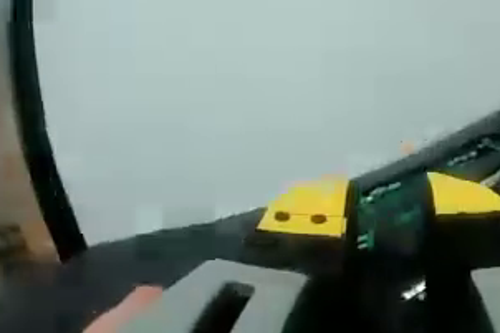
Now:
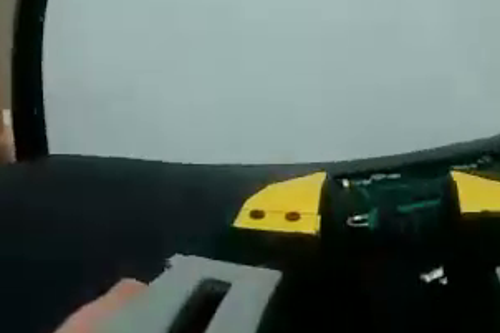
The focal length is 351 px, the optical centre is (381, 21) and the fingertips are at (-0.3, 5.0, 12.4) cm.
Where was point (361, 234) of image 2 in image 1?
[364, 253]
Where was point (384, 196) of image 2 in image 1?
[382, 212]
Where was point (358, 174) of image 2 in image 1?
[363, 191]
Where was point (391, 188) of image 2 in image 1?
[387, 201]
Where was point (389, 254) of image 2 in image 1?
[381, 273]
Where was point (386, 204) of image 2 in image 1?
[383, 220]
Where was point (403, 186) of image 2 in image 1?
[398, 196]
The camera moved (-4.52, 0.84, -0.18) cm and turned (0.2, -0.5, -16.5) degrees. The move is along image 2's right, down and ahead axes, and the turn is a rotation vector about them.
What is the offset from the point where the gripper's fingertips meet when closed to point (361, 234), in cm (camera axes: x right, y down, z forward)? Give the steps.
In image 1: (364, 253)
Lens distortion: too large to triangulate
Depth by eye ~ 20.9 cm
Right of the camera ~ -1.4 cm
Down from the camera ~ 14.6 cm
From the fingertips = (right, down, depth) - fingertips = (-1.4, 14.6, 20.9) - (-0.3, 5.0, 12.4) = (-1.1, 9.6, 8.5) cm
Would the fingertips close on that exact spot? no
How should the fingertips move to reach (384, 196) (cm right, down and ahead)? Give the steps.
In image 1: (382, 212)
Lens distortion: too large to triangulate
Depth by eye ~ 28.4 cm
Right of the camera ~ 0.3 cm
Down from the camera ~ 15.5 cm
From the fingertips = (right, down, depth) - fingertips = (0.3, 15.5, 28.4) - (-0.3, 5.0, 12.4) = (0.6, 10.5, 16.0) cm
Would the fingertips close on that exact spot? no
